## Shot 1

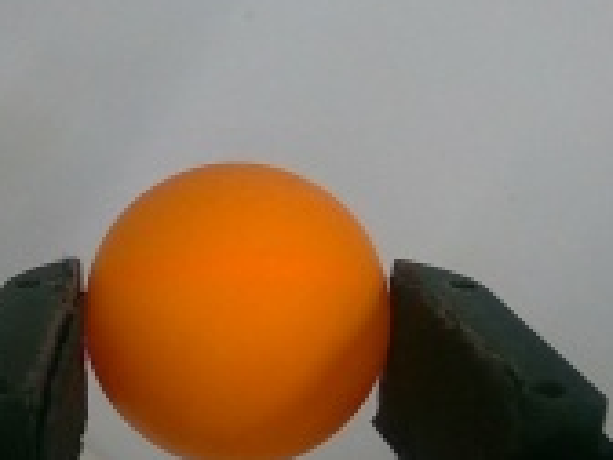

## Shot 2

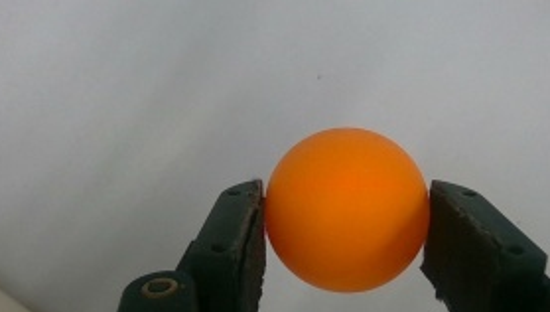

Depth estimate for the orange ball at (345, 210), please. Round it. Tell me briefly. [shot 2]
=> The camera is 3 inches from the orange ball at (345, 210).
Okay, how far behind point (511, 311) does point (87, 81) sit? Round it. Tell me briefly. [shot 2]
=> The gap is 7 inches.
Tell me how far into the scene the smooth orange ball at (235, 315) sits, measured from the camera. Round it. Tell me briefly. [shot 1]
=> 3 inches from the camera.
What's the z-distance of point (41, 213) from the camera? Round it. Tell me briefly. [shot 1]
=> Maybe 12 inches.
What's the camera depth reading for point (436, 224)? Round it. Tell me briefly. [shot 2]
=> Looks like 3 inches.
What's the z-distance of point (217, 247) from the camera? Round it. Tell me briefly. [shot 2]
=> Estimated at 3 inches.
